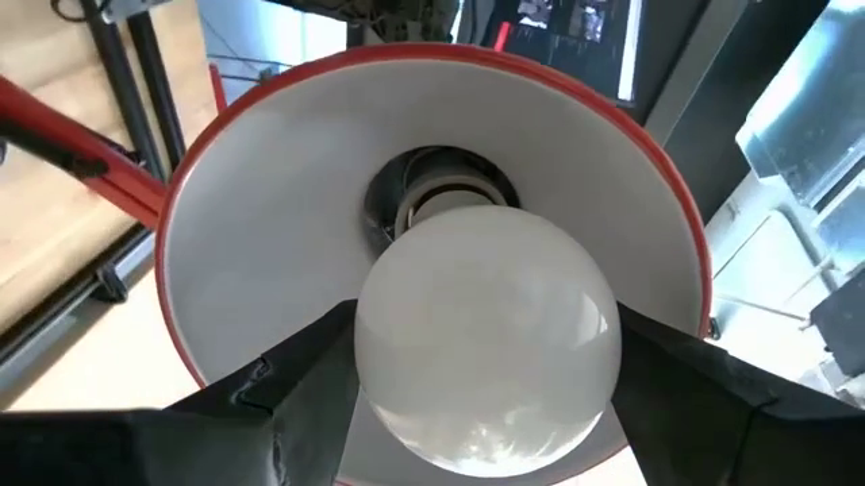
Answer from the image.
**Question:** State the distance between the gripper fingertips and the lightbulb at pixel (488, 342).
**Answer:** Approx. 27 millimeters.

